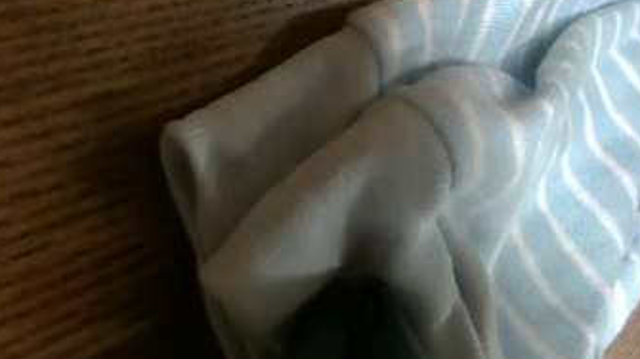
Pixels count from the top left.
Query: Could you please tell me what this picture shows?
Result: It shows a close-up of a soft, crumpled fabric item, partly light blue with white stripes and partly plain greyish, lying on a brown wood-grain surface.
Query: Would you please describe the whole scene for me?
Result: A rumpled piece of soft fabric rests on a brown surface with a wood grain. One part of it is light blue with white stripes, and the other is a plain greyish colour with folds and a dark, shadowed area near the bottom of the picture. The image is slightly blurry, with brighter light towards the right.
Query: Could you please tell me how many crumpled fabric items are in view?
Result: One fabric item.
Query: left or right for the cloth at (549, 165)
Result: Right
